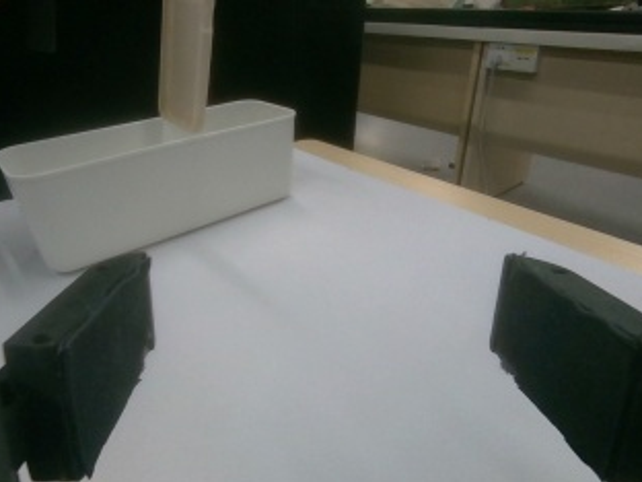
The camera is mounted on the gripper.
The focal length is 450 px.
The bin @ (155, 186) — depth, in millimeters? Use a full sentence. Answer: The bin @ (155, 186) is at a depth of 401 mm.
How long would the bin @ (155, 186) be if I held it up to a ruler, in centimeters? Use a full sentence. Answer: Lengthwise, the bin @ (155, 186) comes in at around 26 cm.
